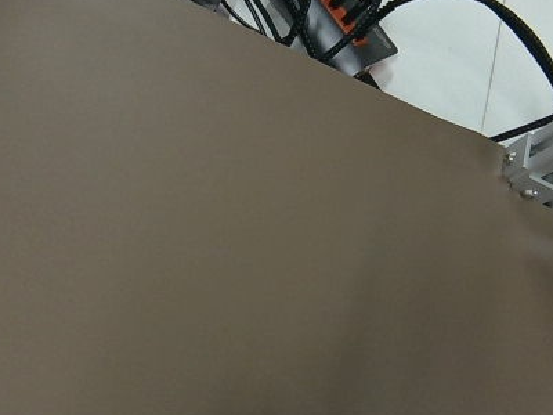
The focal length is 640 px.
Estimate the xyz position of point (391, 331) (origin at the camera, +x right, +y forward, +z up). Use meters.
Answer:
(0.064, 0.358, -0.068)

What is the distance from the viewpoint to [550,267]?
40.8 centimetres

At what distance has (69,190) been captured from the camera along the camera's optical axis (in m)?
0.326

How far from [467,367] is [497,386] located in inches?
0.82

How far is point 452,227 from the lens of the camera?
393 mm

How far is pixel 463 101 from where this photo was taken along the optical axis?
1.750ft

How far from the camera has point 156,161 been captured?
347 mm

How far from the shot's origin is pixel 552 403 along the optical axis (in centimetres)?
37.6

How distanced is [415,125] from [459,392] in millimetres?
162

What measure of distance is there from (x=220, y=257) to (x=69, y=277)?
2.94 inches

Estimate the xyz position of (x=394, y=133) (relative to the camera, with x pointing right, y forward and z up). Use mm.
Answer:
(74, 401, 47)

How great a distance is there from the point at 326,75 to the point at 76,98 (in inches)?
5.94

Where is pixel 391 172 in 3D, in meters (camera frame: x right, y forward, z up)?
(0.071, 0.392, 0.022)

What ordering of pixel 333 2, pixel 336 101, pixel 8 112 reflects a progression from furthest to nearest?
pixel 333 2 > pixel 336 101 > pixel 8 112

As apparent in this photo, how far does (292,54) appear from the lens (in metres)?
0.397

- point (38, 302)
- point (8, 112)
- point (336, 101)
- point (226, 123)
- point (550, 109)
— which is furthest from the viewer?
point (550, 109)

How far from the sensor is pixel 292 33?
412 millimetres

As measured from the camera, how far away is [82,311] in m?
0.310

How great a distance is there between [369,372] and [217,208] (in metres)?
0.119

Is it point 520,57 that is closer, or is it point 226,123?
point 226,123

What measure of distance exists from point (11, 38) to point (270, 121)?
0.481 ft

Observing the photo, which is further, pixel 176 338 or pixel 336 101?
pixel 336 101
